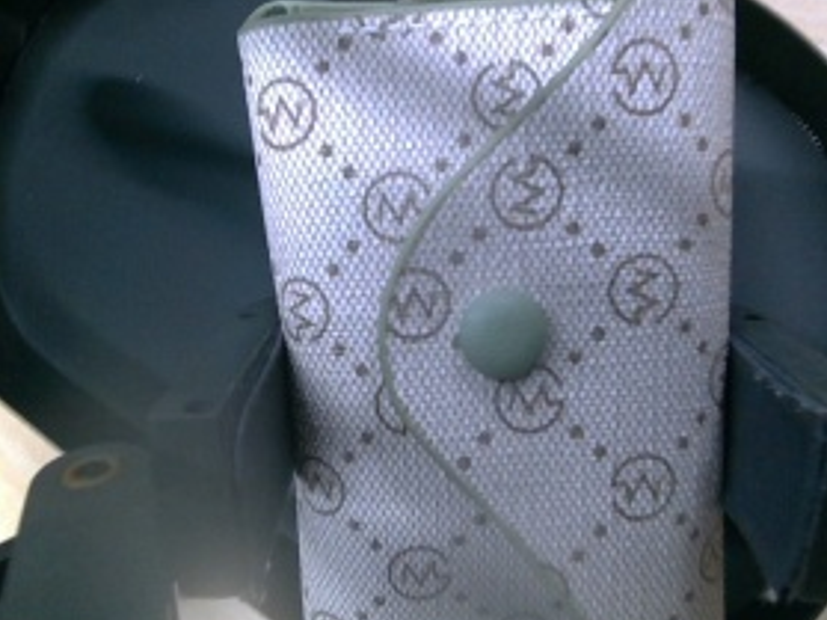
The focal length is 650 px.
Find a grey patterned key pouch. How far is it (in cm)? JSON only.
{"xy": [493, 129], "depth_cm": 7.2}
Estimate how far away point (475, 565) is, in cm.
8.2
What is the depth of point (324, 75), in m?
0.072
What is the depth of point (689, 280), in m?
0.075
